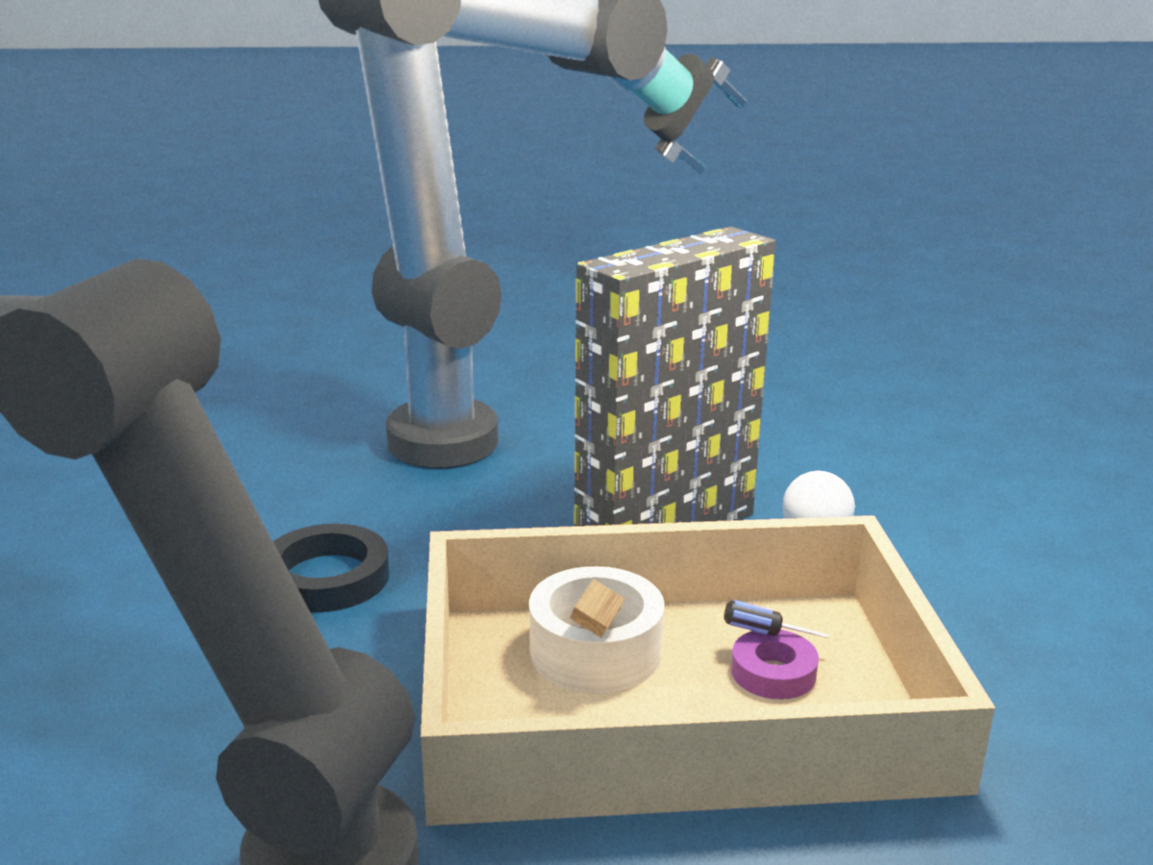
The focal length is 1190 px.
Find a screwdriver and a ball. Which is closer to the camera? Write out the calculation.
Screwdriver: at (759, 619), depth: about 94.6 cm
Ball: at (818, 497), depth: about 109.7 cm
Compare the depths: 94.6 < 109.7
Closer to the camera: screwdriver
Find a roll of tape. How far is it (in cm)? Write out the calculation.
Position in the image: (587, 651)
Opposite edges: (529, 630), (662, 630)
Size in the image = 662 - 529 = 133 px
True size: about 10.3 cm
Distance from the camera = focal length * true size / size in the image = 1190 * 10.3 / 133 = 92.2 cm
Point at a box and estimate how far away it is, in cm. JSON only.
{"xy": [671, 380], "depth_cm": 103.5}
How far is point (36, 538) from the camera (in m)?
1.129
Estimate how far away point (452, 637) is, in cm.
98.5
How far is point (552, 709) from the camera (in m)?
0.902
